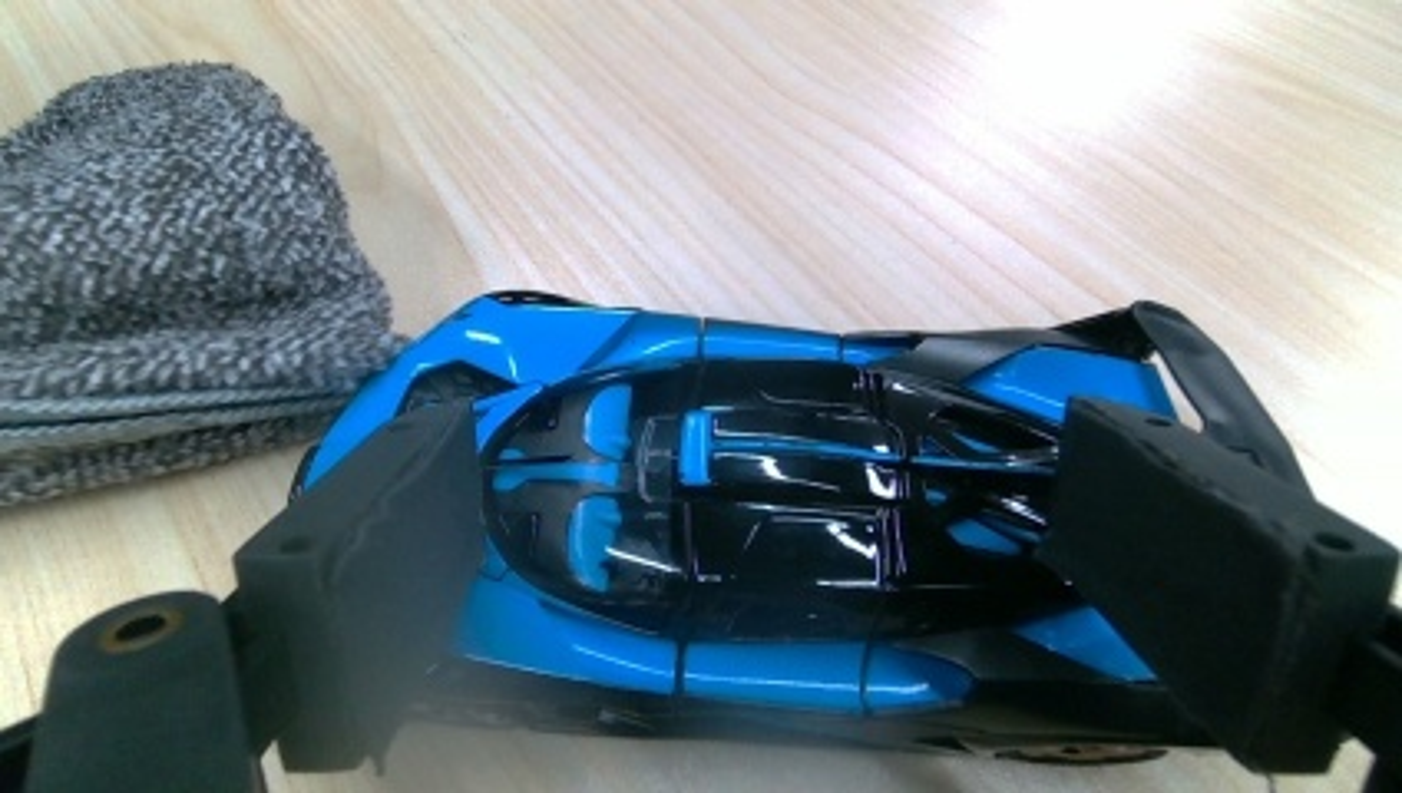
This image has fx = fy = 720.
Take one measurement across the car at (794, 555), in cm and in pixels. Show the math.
Physical size: about 6.3 cm
Edges: (791, 739), (799, 333)
Size in the image = sqrt((799 - 791)^2 + (739 - 333)^2) = 406 px
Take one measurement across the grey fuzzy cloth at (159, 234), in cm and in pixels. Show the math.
Physical size: about 7.2 cm
Edges: (125, 73), (207, 461)
Size in the image = sqrt((207 - 125)^2 + (461 - 73)^2) = 397 px
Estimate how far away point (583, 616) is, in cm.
9.7
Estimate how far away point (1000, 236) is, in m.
0.175
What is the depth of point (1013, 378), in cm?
11.6
